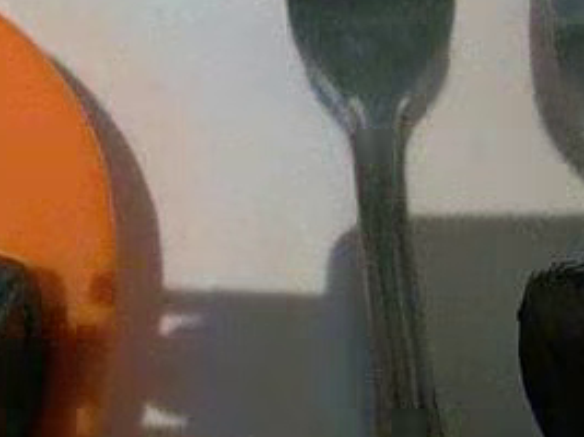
point (134,409)–the fork located at (372,149) distance (inches) = 2.0
camera-to-fork located at (372,149) distance (inches) = 5.0
point (372,173) depth from viewpoint (inches) = 5.0
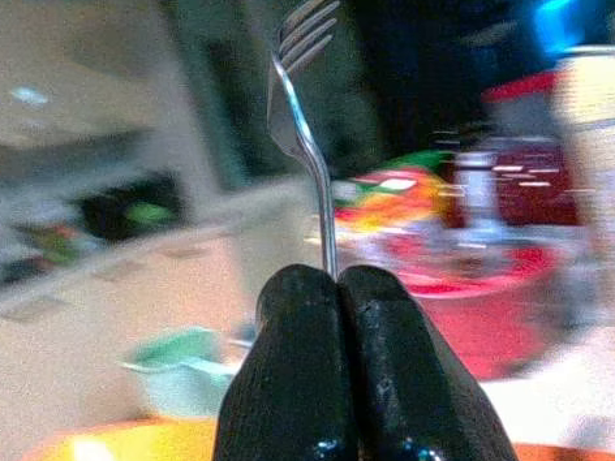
point (439,216)–point (524,235) distance (inches) = 3.4
camera-to-point (357,216) distance (inches) = 23.7
point (524,235) depth from viewpoint (inches) = 18.4
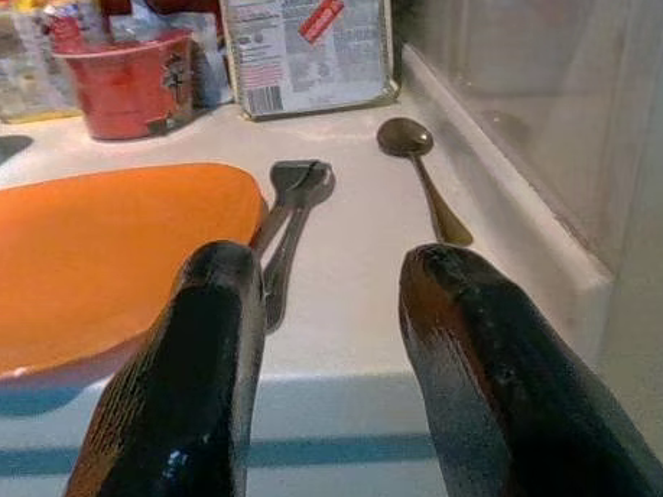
point (31,233)–the fork located at (292,179) distance (inches) = 6.6
camera-to-fork located at (292,179) distance (inches) = 14.6
point (390,83) depth from viewpoint (inches) = 20.7
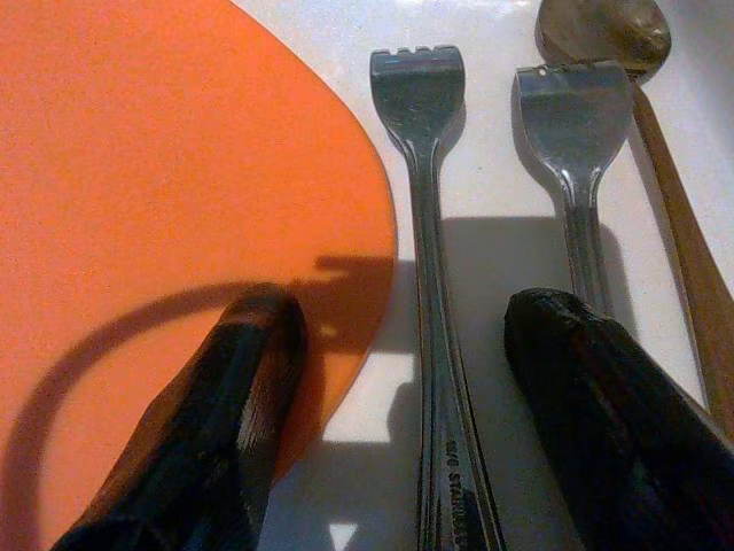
the fork located at (430,287)–point (273,425) distance (inches) = 1.7
camera-to-fork located at (430,287) distance (inches) = 4.1
point (15,367) depth from viewpoint (inches) = 3.9
